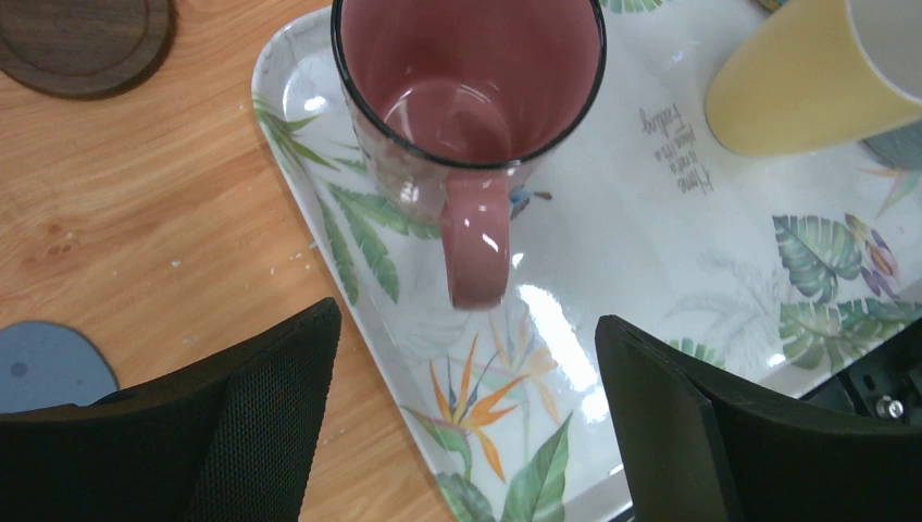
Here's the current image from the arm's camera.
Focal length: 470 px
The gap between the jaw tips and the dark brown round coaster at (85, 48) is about 10 in.
